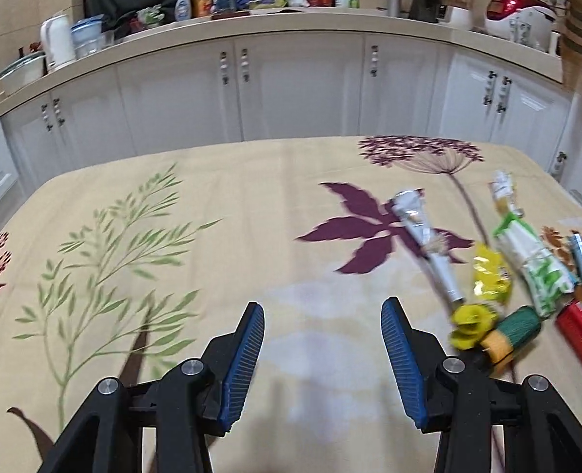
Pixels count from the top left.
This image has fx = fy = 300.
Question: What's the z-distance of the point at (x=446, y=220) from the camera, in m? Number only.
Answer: 0.234

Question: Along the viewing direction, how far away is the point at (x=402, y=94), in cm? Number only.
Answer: 97.9

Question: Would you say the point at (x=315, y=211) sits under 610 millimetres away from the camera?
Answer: Yes.

